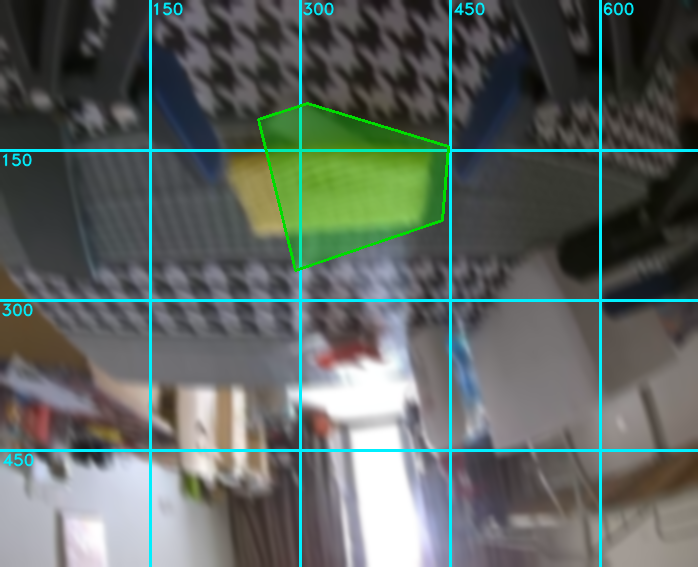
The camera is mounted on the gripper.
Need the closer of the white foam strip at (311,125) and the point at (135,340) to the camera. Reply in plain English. From the camera's viewpoint, the closer of the white foam strip at (311,125) and the point at (135,340) is the white foam strip at (311,125).
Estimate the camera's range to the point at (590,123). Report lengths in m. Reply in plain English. As far as I can tell, the point at (590,123) is 0.175 metres from the camera.
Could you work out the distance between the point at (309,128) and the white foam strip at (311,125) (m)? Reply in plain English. The 3D distance between the point at (309,128) and the white foam strip at (311,125) comes to 0.002 metres.
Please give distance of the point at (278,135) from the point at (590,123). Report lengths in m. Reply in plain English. The estimated distance from the point at (590,123) to the point at (278,135) is 0.223 metres.
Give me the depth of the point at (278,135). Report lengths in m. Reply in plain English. The camera sees the point at (278,135) at a depth of 0.171 metres.
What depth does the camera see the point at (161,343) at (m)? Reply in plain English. The depth of the point at (161,343) is 0.345 metres.
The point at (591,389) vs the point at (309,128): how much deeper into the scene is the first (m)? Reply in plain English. Depth-wise, the point at (591,389) exceeds the point at (309,128) by 0.039 metres.
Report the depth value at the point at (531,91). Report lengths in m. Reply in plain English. The range from the camera to the point at (531,91) is 0.064 metres.
